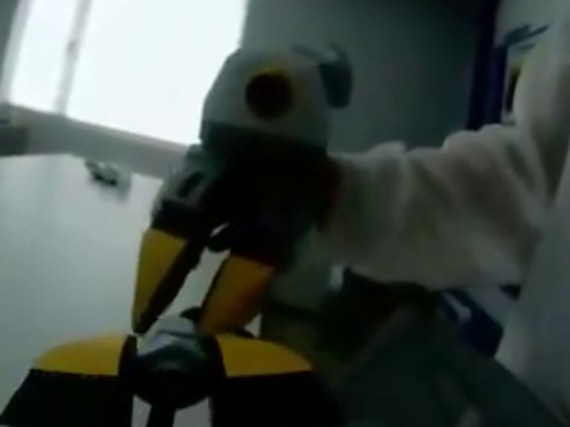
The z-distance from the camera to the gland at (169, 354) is 0.10 m.
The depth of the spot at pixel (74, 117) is 2.29 m.
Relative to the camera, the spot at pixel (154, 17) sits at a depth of 2.20 m.
